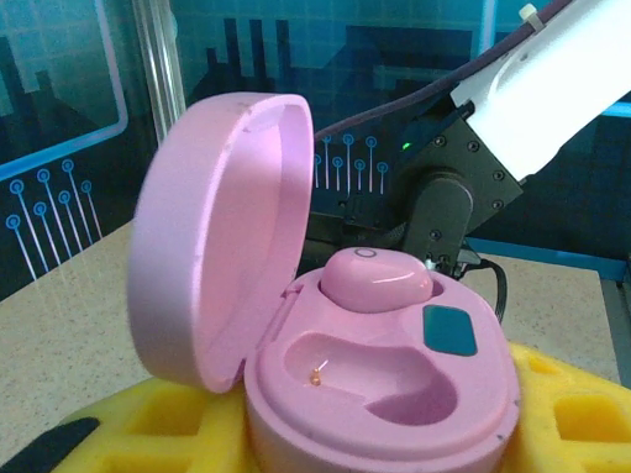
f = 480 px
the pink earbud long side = 0.022 metres
